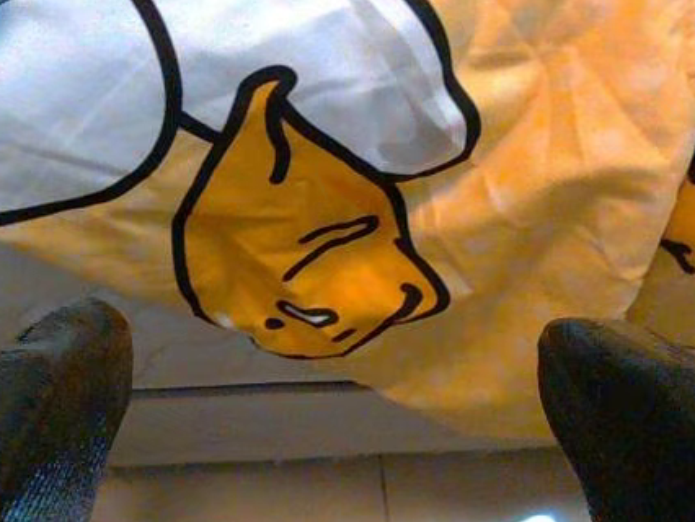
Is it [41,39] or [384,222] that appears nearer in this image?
[41,39]

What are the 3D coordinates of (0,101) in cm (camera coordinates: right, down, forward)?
(-13.2, -6.1, 24.6)

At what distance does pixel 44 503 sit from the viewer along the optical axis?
66 mm

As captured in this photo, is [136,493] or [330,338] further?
[136,493]

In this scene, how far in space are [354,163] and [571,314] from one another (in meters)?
0.124

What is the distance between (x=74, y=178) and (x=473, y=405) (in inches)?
10.33

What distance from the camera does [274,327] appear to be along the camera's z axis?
13.63 inches

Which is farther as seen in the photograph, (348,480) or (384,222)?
(348,480)

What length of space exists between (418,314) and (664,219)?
0.118 m

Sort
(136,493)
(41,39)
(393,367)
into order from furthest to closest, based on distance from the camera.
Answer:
(136,493), (393,367), (41,39)

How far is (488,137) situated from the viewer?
0.886 ft

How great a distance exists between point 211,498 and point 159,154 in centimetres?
61.9

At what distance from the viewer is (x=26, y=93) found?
24.6 centimetres

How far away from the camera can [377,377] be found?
396 millimetres

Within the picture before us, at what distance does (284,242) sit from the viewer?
0.302 metres

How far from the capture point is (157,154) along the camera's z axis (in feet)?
0.868

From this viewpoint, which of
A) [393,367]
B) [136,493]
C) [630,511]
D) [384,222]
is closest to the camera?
[630,511]

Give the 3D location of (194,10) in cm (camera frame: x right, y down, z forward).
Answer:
(-5.7, -9.2, 24.5)

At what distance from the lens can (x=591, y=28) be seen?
0.250 meters

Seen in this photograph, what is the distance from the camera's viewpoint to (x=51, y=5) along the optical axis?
239 mm

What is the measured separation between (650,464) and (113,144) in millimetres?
232

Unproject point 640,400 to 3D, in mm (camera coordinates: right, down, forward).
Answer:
(34, 16, 81)

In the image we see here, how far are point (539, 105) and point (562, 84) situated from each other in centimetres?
1.1
